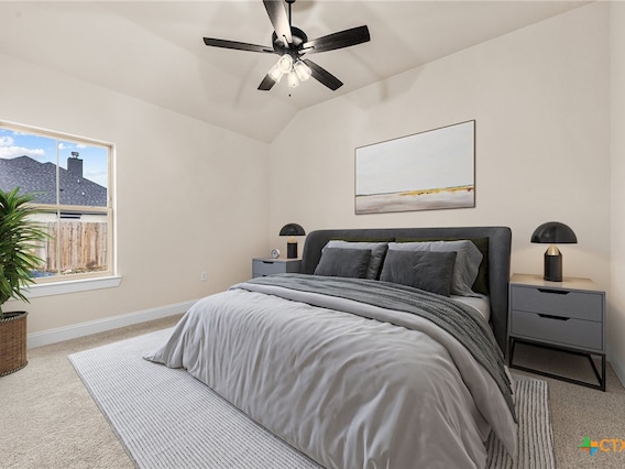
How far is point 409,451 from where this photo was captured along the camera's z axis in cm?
104

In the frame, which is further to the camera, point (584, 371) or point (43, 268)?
point (43, 268)

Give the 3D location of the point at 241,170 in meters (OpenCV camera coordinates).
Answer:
(-1.09, -0.99, 4.56)

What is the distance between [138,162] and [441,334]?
12.0 ft

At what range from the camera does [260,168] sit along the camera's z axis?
4814 millimetres

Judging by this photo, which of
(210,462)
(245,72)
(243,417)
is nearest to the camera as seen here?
(210,462)

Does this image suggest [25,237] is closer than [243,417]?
No

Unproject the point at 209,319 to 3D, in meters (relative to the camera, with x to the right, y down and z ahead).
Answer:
(-0.71, 0.59, 2.05)

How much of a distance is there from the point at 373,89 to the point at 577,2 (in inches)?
76.0

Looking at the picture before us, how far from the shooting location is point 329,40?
2.19 metres

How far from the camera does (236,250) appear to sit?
4.51 meters

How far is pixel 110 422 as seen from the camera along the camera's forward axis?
171cm

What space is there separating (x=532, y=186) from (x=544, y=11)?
151 centimetres

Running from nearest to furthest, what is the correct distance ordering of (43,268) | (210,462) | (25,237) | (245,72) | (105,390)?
(210,462), (105,390), (25,237), (43,268), (245,72)

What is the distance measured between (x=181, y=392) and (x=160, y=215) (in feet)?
7.82

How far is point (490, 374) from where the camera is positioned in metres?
1.36

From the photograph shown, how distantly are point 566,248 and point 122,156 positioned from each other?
181 inches

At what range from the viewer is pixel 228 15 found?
8.70 feet

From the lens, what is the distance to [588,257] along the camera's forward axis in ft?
7.96

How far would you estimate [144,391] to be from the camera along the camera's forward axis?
79.0 inches

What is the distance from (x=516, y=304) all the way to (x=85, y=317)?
4084 millimetres

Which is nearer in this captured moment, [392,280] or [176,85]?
[392,280]

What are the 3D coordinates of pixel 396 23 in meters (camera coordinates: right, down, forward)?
(0.80, -1.98, 2.73)
